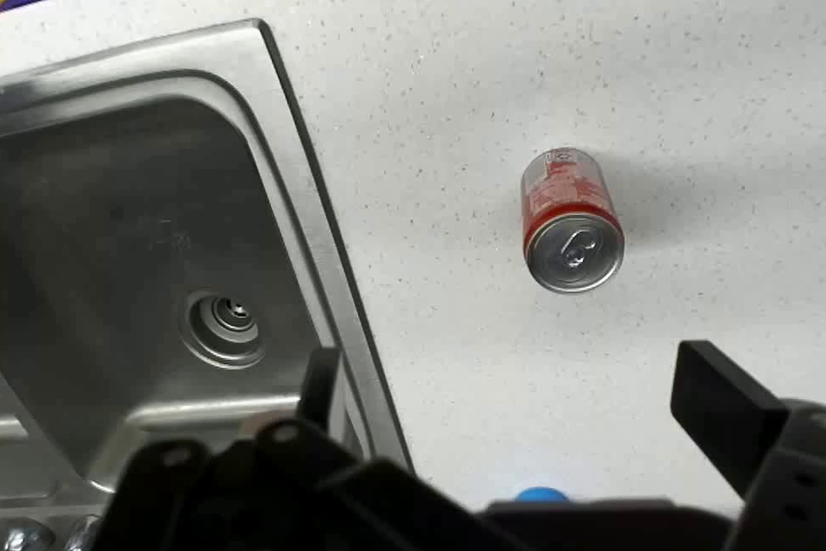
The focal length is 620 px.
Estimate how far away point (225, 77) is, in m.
0.44
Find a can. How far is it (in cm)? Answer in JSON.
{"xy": [573, 231], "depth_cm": 35.8}
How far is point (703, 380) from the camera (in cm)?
14.5
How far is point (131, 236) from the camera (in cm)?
67.1
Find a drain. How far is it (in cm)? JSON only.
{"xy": [220, 328], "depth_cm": 75.3}
